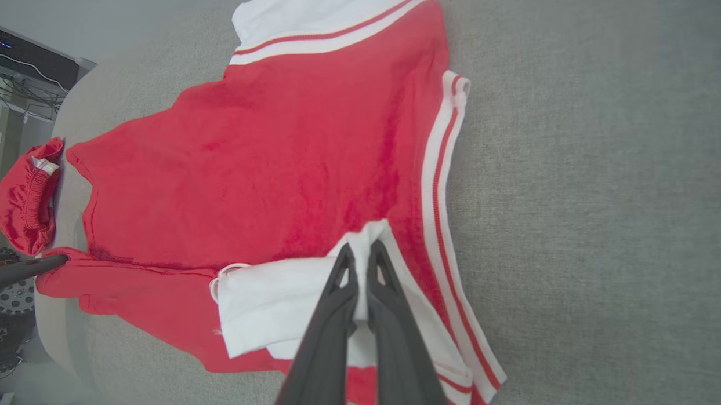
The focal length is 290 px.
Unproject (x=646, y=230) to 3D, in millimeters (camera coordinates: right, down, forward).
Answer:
(131, 13, 128)

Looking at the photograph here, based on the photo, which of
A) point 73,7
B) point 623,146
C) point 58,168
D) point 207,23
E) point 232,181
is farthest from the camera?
point 73,7

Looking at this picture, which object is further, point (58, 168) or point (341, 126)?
point (58, 168)

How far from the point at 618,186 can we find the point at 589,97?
0.156 feet

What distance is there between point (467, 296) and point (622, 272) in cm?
7.0

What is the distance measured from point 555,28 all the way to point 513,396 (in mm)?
197

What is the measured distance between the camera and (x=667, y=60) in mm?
135

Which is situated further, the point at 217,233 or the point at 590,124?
the point at 217,233

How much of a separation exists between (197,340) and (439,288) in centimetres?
16.8

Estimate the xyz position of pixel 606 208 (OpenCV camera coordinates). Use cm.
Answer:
(11.7, 0.3, 13.4)

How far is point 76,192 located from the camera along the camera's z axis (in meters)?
0.35

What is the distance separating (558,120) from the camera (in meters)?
0.15

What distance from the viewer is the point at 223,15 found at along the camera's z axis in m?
0.28

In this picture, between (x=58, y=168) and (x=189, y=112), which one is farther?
(x=58, y=168)

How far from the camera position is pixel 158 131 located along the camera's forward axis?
0.24 m

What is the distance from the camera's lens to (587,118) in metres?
0.14

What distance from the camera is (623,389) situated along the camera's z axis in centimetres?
12.3

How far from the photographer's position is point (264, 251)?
0.19m

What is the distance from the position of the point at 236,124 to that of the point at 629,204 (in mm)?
239

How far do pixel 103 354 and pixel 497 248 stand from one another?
39.4 centimetres

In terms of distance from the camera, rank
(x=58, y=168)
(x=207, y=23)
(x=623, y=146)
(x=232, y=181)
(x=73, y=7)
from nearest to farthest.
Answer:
(x=623, y=146) → (x=232, y=181) → (x=207, y=23) → (x=58, y=168) → (x=73, y=7)

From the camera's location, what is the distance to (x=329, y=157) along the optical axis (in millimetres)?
175

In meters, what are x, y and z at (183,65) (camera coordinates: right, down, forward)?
(-0.180, -0.140, 0.285)
